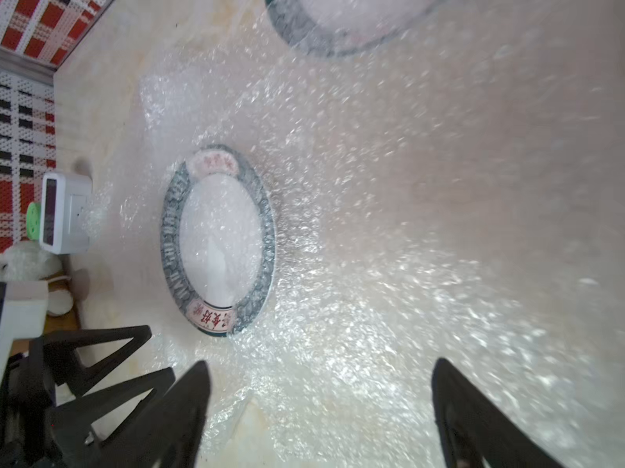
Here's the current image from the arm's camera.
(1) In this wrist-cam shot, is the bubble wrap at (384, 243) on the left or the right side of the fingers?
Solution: Right.
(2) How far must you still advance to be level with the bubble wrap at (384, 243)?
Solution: Roughly 11.7 centimetres.
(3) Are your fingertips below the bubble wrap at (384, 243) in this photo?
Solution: Yes.
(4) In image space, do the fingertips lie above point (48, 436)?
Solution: Yes.
